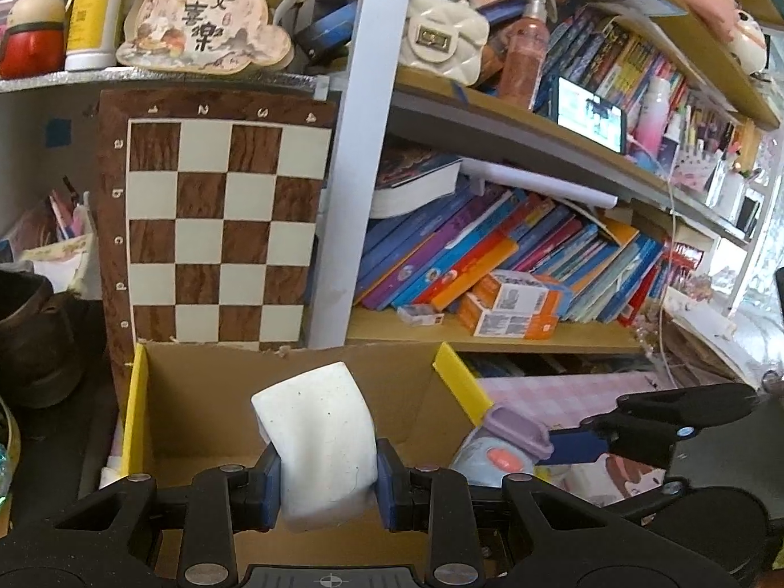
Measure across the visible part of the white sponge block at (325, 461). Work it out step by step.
Actual span ~ 5.5 cm
Opposite edges: (302, 374), (342, 522)
Apparent span = sqrt((342 - 302)**2 + (522 - 374)**2) = 153 px
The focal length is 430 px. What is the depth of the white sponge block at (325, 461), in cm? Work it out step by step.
Depth = focal length * actual span / apparent span = 430 * 5.5 / 153 = 15.5 cm
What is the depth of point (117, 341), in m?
0.278
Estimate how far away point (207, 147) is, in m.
0.225
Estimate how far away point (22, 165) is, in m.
0.430
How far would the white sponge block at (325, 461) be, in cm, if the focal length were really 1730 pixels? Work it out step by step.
Depth = focal length * actual span / apparent span = 1730 * 5.5 / 153 = 62.2 cm
